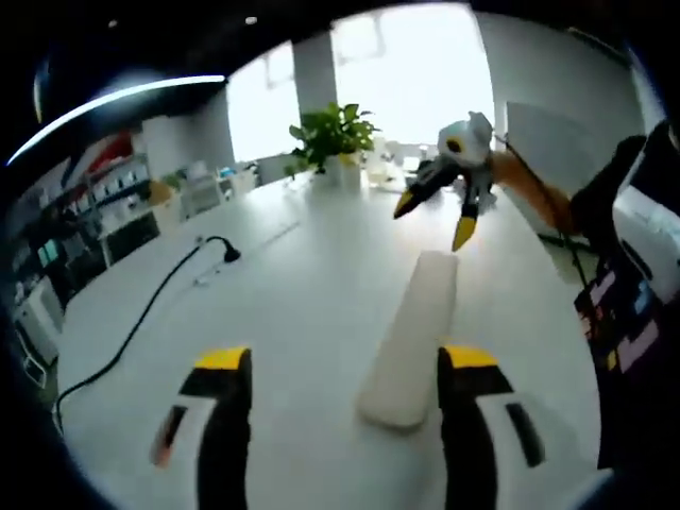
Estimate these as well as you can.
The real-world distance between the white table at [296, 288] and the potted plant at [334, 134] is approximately 74.3 cm.
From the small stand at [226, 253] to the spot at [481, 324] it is 43.5 cm.
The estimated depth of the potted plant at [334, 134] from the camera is 82.3 cm.
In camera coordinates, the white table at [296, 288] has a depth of 30.6 cm.
